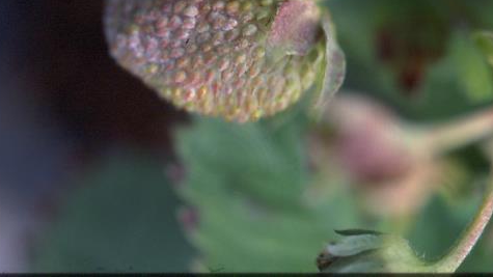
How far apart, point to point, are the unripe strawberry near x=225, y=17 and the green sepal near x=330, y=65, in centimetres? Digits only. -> 1.0
